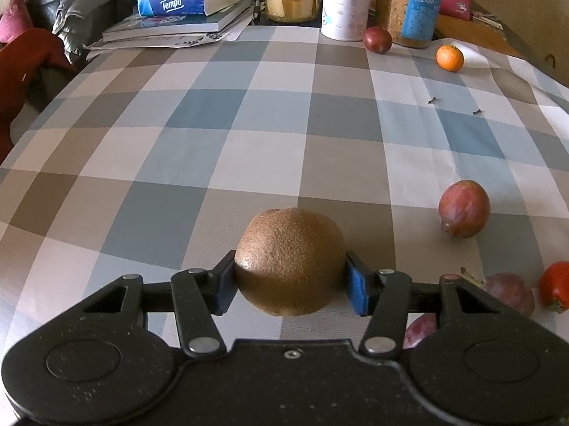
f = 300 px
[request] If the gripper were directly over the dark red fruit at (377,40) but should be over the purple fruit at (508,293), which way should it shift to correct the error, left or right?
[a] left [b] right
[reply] [b]
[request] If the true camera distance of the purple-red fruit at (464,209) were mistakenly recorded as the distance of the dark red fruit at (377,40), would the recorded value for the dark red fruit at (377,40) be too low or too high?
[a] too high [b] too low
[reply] [b]
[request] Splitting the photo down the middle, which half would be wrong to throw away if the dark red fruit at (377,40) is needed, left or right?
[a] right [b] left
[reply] [a]
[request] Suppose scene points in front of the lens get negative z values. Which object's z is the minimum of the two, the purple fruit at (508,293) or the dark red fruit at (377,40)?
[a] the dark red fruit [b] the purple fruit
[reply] [a]
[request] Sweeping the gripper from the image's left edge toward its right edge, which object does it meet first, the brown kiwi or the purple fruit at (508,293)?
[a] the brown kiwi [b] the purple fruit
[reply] [a]
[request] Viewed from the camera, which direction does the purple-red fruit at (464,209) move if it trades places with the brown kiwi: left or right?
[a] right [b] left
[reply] [b]
